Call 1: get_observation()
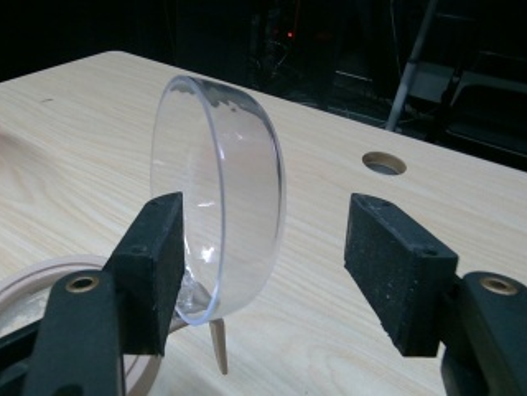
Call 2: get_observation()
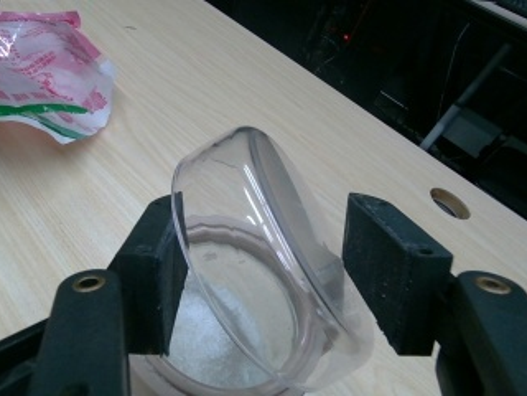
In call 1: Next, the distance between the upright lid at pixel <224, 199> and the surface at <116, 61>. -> 64.2 centimeters
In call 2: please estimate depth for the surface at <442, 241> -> 36.8 centimeters
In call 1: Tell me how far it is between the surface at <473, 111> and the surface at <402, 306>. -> 114.4 centimeters
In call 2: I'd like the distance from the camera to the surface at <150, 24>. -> 49.5 centimeters
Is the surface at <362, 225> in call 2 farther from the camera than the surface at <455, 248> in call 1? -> no
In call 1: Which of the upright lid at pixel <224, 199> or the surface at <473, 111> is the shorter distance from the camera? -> the upright lid at pixel <224, 199>
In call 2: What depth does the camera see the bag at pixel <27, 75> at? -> 25.9 centimeters
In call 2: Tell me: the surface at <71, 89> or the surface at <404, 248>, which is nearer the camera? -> the surface at <404, 248>
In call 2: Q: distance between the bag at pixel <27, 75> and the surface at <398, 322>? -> 30.3 centimeters
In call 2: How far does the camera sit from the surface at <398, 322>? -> 7.7 centimeters
